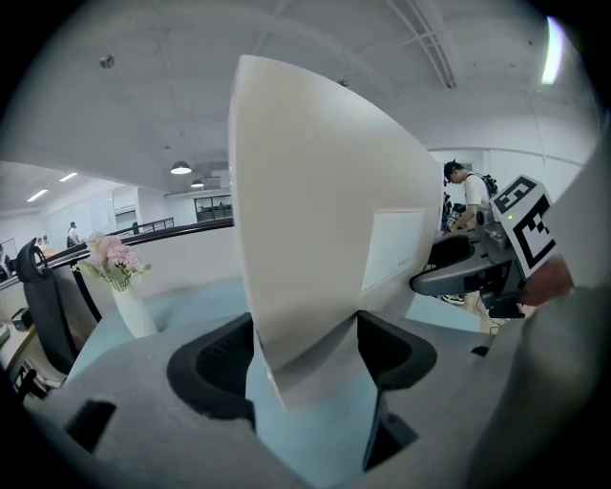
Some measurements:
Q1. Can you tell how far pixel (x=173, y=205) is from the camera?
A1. Roughly 519.5 cm.

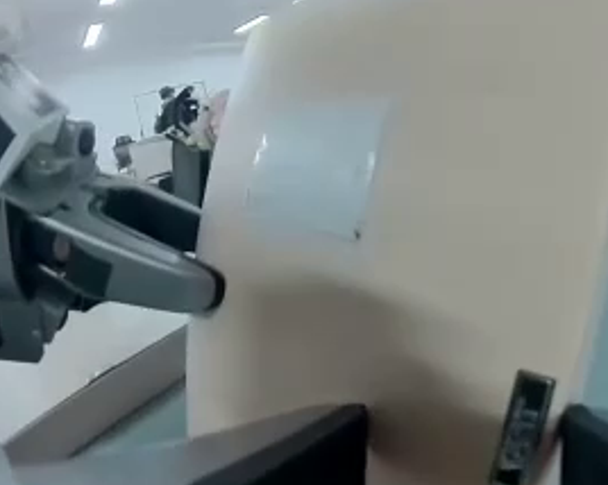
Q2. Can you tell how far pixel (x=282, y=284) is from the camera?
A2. Roughly 13.7 cm.

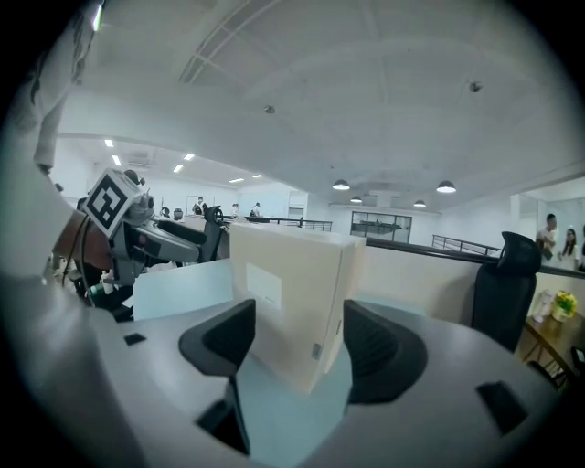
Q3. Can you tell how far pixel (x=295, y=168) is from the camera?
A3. Roughly 424.0 cm.

